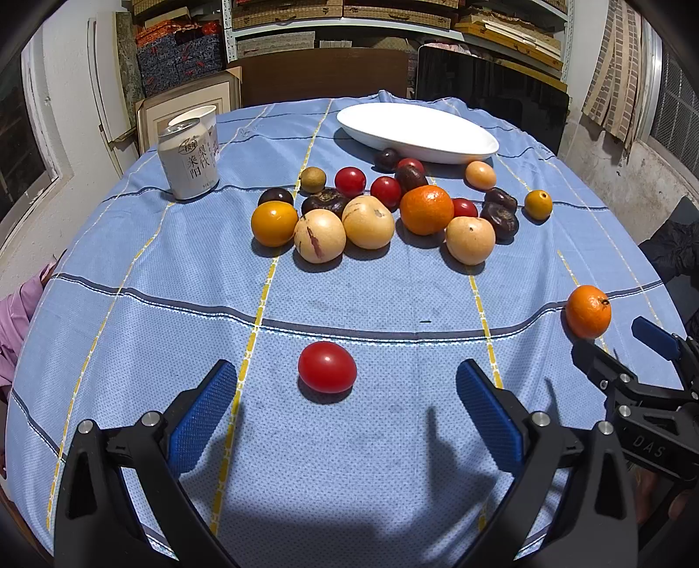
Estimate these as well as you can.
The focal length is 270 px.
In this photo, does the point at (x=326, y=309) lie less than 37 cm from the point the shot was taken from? Yes.
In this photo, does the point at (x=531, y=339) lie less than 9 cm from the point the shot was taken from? No.
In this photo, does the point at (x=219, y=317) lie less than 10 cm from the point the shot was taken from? No.
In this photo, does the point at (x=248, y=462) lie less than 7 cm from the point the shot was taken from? No.
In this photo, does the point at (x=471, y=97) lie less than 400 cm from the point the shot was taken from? Yes.
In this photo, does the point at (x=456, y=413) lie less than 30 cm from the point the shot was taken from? Yes.
